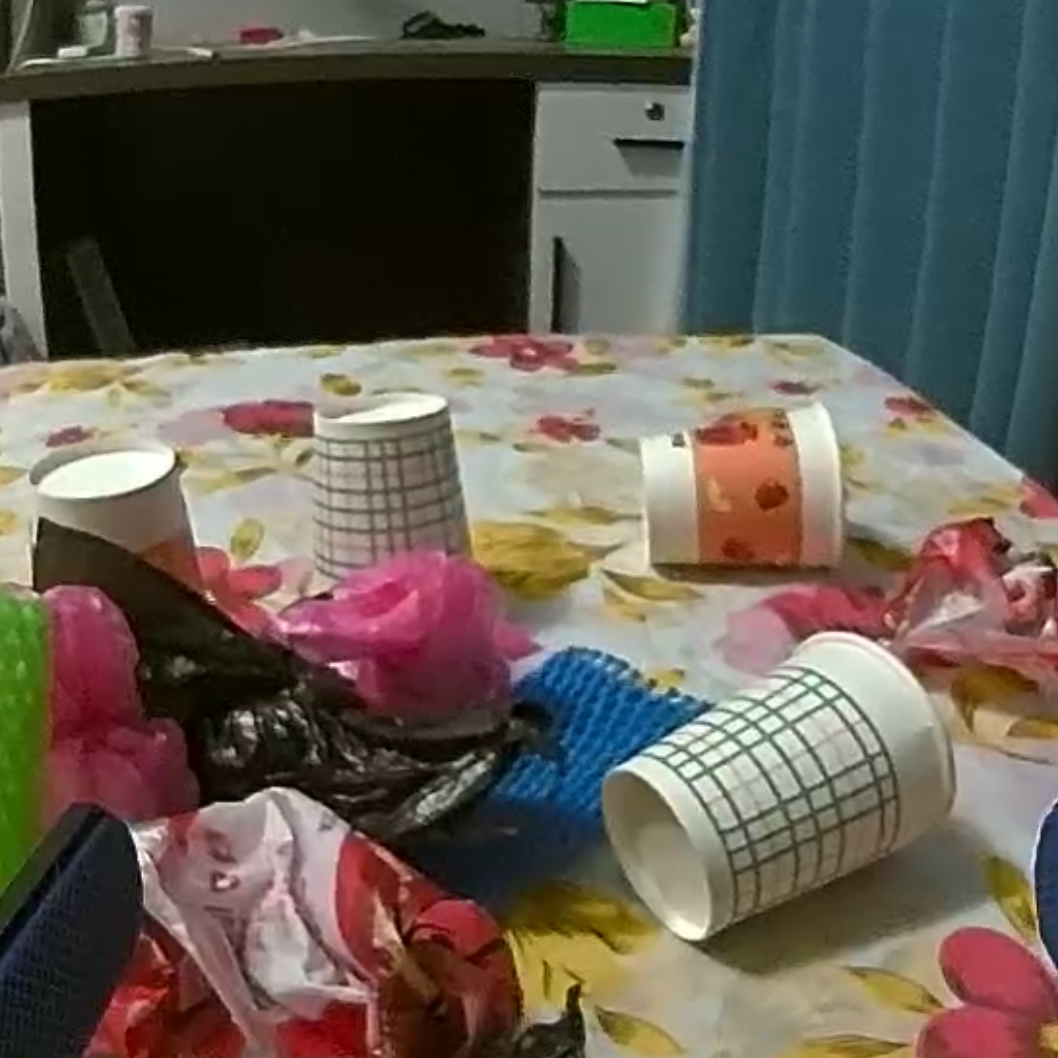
### Suppose the planner mirrors the frame horizontally. Which side, left or right, holds the red-patterned paper cup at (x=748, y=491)?
Left

### As a diptych made by cutting this image in two, which panel omits the red-patterned paper cup, right or left?
Left

